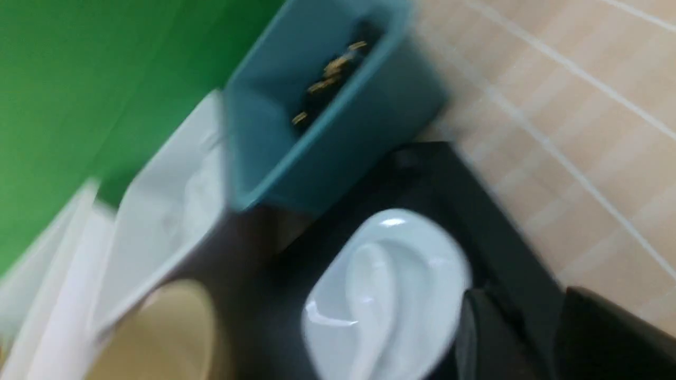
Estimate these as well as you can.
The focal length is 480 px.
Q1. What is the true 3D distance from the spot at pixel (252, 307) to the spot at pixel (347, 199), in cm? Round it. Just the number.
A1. 16

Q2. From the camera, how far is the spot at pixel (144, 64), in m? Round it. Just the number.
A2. 0.63

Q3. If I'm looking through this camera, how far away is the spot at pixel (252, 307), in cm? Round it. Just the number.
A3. 50

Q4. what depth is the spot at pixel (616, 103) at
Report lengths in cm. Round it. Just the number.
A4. 31

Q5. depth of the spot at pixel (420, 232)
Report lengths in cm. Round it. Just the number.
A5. 34

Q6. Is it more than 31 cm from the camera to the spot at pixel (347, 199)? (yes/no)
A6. Yes

